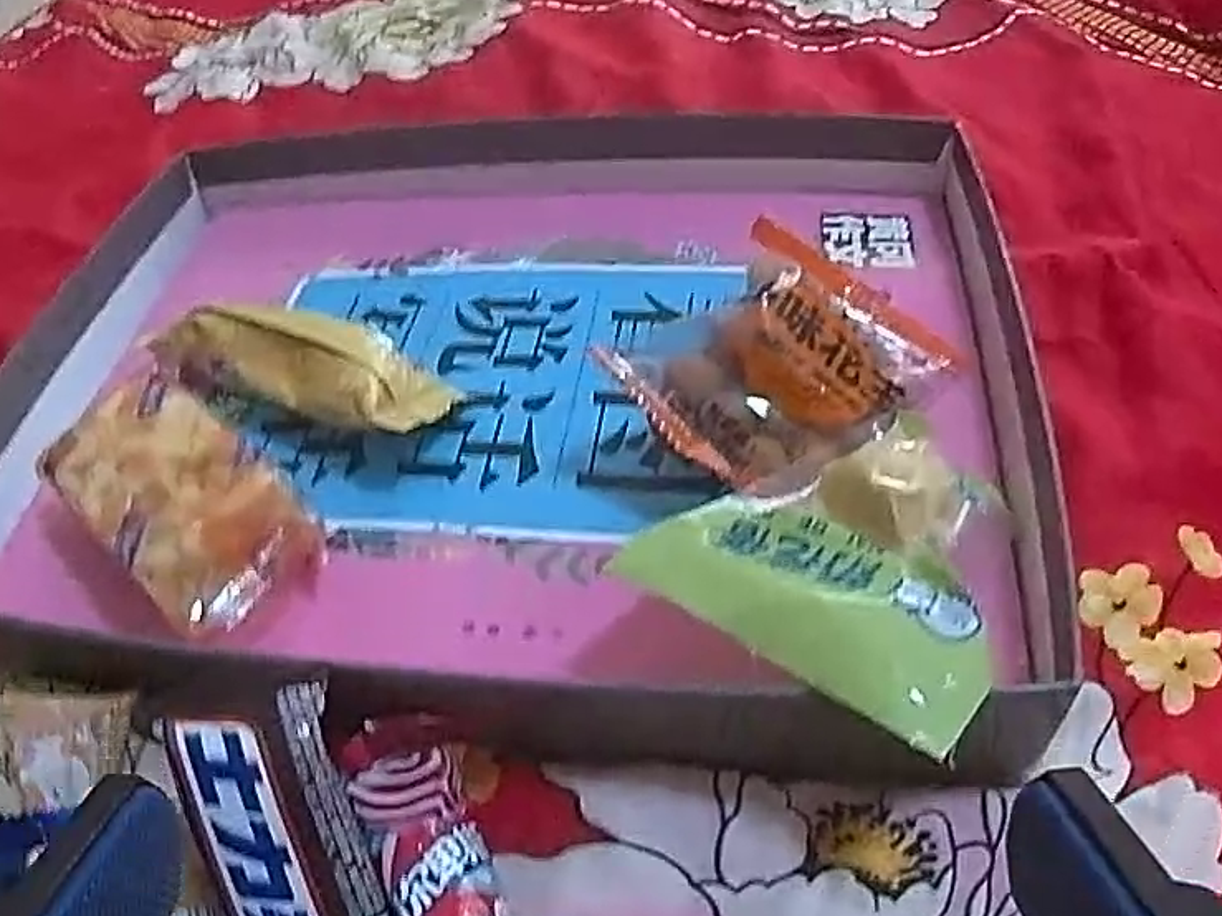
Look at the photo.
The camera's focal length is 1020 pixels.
> When rendering a z-buffer whose values increase with distance from the camera, which has the smaller value, the gold packet @ (323, 366) or the green packet @ (873, 627)?
The green packet.
> Suppose the picture is reflected across a vertical line. Would the gold packet @ (323, 366) then sit to the left or right of the green packet @ (873, 627)?
Right.
> If columns are counted from the image's left edge, is the gold packet @ (323, 366)'s column number minus the green packet @ (873, 627)'s negative or positive?
Negative.
